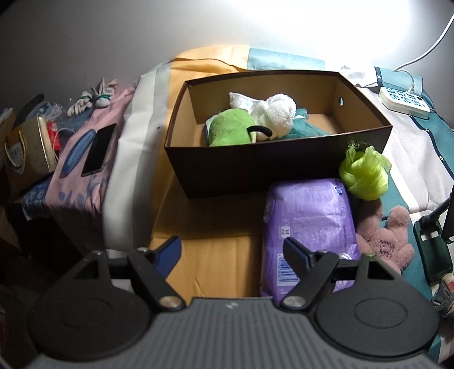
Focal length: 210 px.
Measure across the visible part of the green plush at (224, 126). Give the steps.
Actual size ≈ 6.6 cm
Edges: (209, 128), (252, 125)
Size in the image = sqrt((252 - 209)^2 + (128 - 125)^2) = 43 px
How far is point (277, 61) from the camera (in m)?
0.52
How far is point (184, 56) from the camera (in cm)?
49.6
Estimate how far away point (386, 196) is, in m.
0.29
